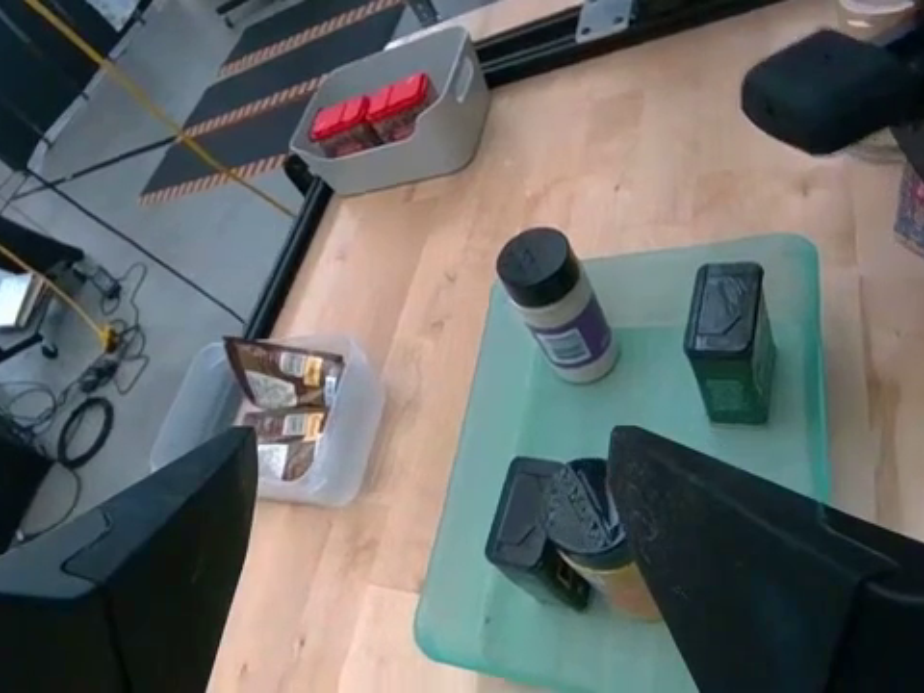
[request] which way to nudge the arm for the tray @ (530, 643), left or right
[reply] right
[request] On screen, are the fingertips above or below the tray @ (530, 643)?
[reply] above
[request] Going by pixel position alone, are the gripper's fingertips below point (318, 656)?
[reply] no
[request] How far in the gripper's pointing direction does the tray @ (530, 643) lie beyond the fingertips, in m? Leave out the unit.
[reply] 0.180
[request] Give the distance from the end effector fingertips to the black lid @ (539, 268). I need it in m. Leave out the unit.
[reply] 0.268
